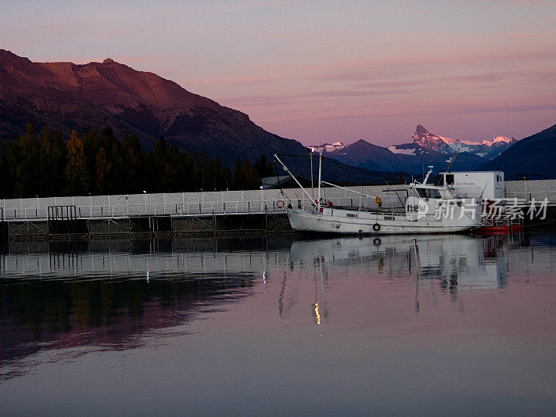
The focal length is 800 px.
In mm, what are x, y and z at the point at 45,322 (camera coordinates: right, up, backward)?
(-8822, -4338, -30386)

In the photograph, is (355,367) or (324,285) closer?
(355,367)

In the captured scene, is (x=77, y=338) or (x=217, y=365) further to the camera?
(x=77, y=338)

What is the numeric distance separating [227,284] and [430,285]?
34.6ft

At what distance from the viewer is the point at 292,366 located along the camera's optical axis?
21524mm

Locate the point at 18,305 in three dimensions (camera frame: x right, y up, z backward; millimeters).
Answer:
(-11675, -4362, -35953)

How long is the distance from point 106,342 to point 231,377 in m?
6.58

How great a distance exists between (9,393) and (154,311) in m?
12.7

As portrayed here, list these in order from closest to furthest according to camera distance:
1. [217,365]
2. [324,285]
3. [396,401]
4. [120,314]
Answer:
[396,401] < [217,365] < [120,314] < [324,285]

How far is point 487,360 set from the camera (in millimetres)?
21556

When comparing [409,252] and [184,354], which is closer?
[184,354]

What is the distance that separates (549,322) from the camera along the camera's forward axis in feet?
89.1

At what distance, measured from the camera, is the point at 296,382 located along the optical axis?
19.9 m

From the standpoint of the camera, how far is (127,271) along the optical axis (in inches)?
2047

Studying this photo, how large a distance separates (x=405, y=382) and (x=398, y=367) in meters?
1.49

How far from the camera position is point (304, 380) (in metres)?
20.0

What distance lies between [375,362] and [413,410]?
4323mm

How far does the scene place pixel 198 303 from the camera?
34.2 metres

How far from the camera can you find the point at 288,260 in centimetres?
5555

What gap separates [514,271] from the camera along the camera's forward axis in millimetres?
43604

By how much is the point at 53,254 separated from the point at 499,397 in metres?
60.4

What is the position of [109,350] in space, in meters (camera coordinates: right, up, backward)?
(-5.13, -4.30, -24.32)

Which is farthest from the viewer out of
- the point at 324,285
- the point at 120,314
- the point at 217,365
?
the point at 324,285
